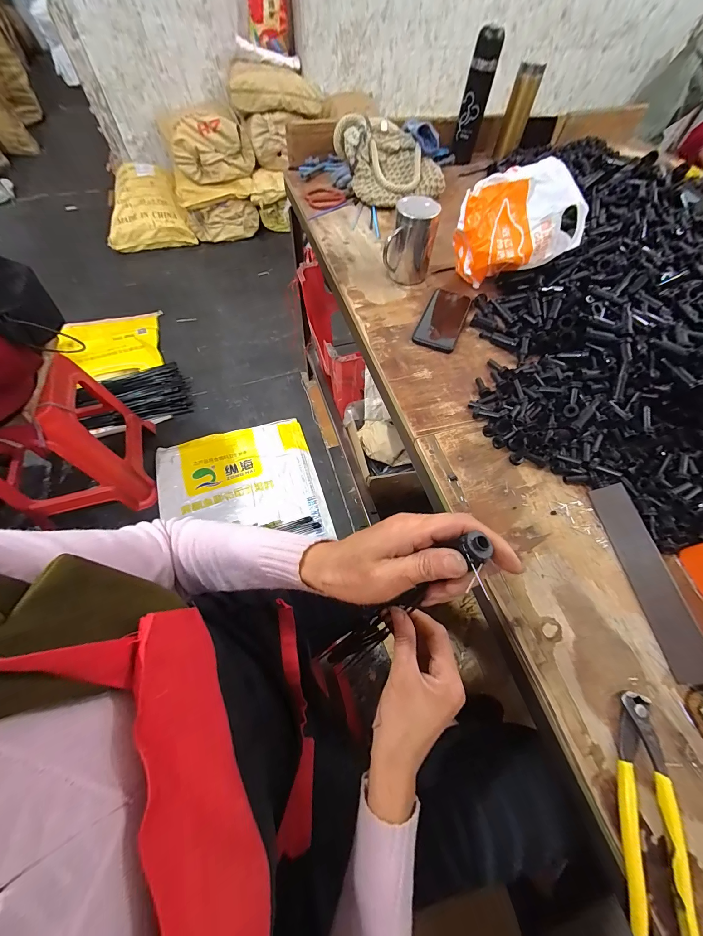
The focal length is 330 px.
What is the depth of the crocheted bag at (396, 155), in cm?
79.3
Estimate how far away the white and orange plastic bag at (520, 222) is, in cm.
58.9
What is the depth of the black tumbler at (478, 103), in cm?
85.3
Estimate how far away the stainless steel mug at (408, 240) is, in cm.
60.0
